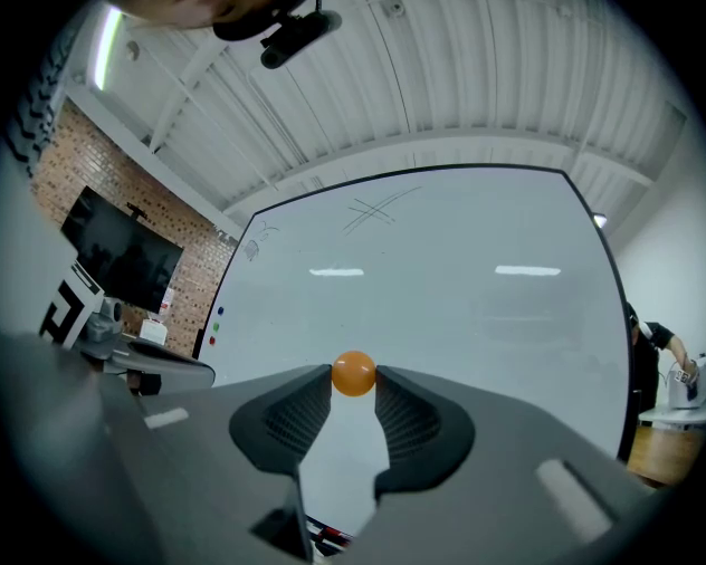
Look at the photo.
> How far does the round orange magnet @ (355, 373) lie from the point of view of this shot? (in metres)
0.109m
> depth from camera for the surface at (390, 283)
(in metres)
0.321m
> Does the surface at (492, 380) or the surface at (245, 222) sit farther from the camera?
the surface at (245, 222)
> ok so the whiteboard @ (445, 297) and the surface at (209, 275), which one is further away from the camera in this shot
the surface at (209, 275)
